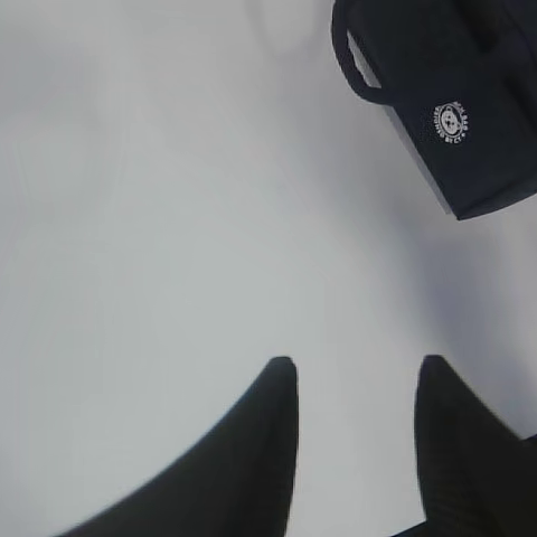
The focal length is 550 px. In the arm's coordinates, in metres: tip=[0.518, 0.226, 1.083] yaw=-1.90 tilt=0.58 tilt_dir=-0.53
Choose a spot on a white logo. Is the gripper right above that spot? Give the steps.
White logo: pixel (449, 116)
Going straight down, the gripper lands at: (295, 374)
Gap right in the image ≈ 0.106 m
Gap up in the image ≈ 0.194 m
Image right, in the arm's axes = (cos(yaw), sin(yaw)) = (cos(-1.90), sin(-1.90)) = (-0.323, -0.946)
Image up, in the arm's axes = (-sin(yaw), cos(yaw)) = (0.946, -0.323)
Move = gap right * image right + gap up * image up = 0.106 * (-0.323, -0.946) + 0.194 * (0.946, -0.323) = (0.149, -0.163) m
Goal = tip + move = (0.518, 0.226) + (0.149, -0.163) = (0.667, 0.063) m
Length of the move = sqrt(0.149^2 + (-0.163)^2) = 0.221 m
Lined up (within 0.02 m)? 0.221 >= 0.02, so no
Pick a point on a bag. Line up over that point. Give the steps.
Bag: pixel (506, 90)
Going straight down, the gripper lands at: (295, 374)
Gap right in the image ≈ 0.123 m
Gap up in the image ≈ 0.185 m
Image right, in the arm's axes = (cos(yaw), sin(yaw)) = (cos(-1.90), sin(-1.90)) = (-0.323, -0.946)
Image up, in the arm's axes = (-sin(yaw), cos(yaw)) = (0.946, -0.323)
Move = gap right * image right + gap up * image up = 0.123 * (-0.323, -0.946) + 0.185 * (0.946, -0.323) = (0.135, -0.176) m
Goal = tip + move = (0.518, 0.226) + (0.135, -0.176) = (0.653, 0.050) m
Length of the move = sqrt(0.135^2 + (-0.176)^2) = 0.222 m
Lined up before moving (within 0.02 m)? 0.222 >= 0.02, so no
